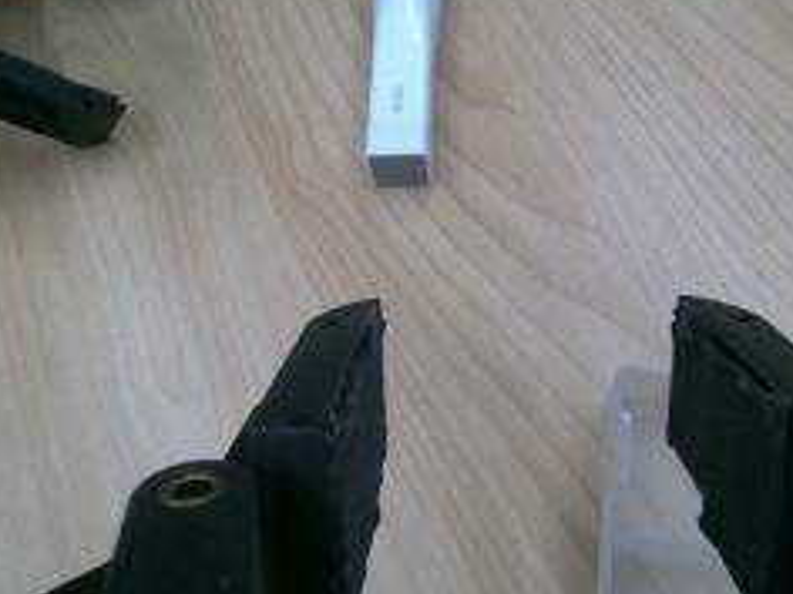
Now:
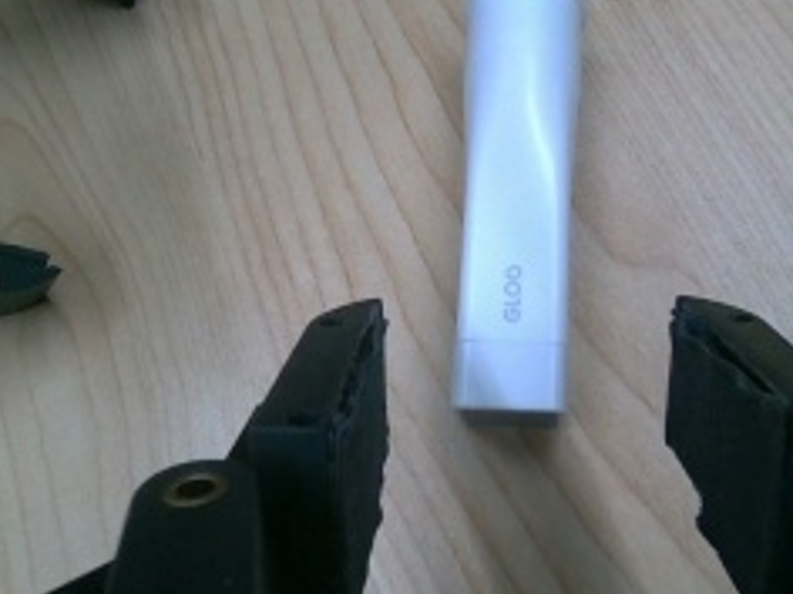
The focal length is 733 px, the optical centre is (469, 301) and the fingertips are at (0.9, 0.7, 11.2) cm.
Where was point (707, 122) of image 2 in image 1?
[522, 29]
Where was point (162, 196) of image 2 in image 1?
[183, 80]
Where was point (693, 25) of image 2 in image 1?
out of view
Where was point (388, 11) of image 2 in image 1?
out of view
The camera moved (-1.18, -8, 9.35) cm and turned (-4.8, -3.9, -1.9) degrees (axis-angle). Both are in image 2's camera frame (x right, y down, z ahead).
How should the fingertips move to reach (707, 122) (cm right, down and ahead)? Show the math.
Match in image 1: (522, 29)
Lens distortion: small
With the camera's turn undone = (522, 29) rotated by (4.8, 3.9, 1.9) degrees = (586, -43)
Parallax in y = -43 - 122 = -165 px
Pixels from centre = -43 - 301 = -344 px
Depth = (focal length * move down - pixels from centre * move ahead) / parallax = (733 * (-8) - (-344) * 9.35) / (-165) = (-5864 - (-3216.4)) / (-165) = -2647.6 / (-165) = 16.0 cm
Right of the camera = (x - centre x) * depth / focal length = (707 - 469) * 16.0 / 733 = 5.2 cm
Down from the camera = (y - centre y) * depth / focal length = (122 - 301) * 16.0 / 733 = -3.9 cm
Offset = (right, down, depth) - fingertips = (5.2, -3.9, 16.0) - (0.9, 0.7, 11.2) = (4.3, -4.6, 4.8) cm
Between the fingers? no
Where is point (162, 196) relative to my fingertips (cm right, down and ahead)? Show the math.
Match in image 1: (183, 80)
Lens distortion: small
With the camera's turn undone = (183, 80) rotated by (4.8, 3.9, 1.9) degrees = (240, 9)
Parallax in y = 9 - 196 = -187 px
Pixels from centre = 9 - 301 = -292 px
Depth = (focal length * move down - pixels from centre * move ahead) / parallax = (733 * (-8) - (-292) * 9.35) / (-187) = (-5864 - (-2730.2)) / (-187) = -3133.8 / (-187) = 16.8 cm
Right of the camera = (x - centre x) * depth / focal length = (162 - 469) * 16.8 / 733 = -7.0 cm
Down from the camera = (y - centre y) * depth / focal length = (196 - 301) * 16.8 / 733 = -2.4 cm
Offset = (right, down, depth) - fingertips = (-7.0, -2.4, 16.8) - (0.9, 0.7, 11.2) = (-7.9, -3.1, 5.6) cm
Between the fingers? no
